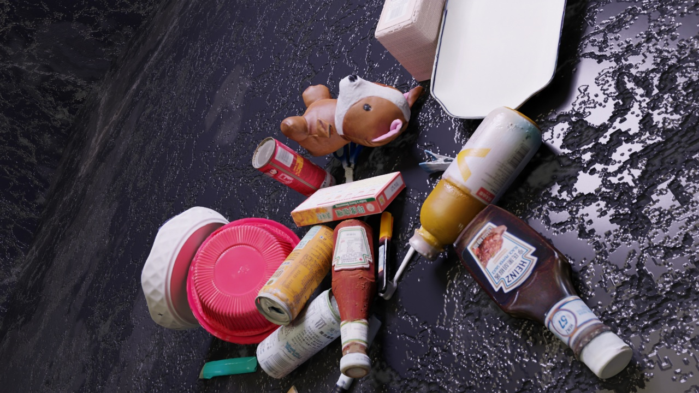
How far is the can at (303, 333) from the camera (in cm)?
67.2
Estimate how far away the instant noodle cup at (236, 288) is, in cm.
73.3
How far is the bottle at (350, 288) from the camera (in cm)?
62.1
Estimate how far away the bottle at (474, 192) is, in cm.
57.0
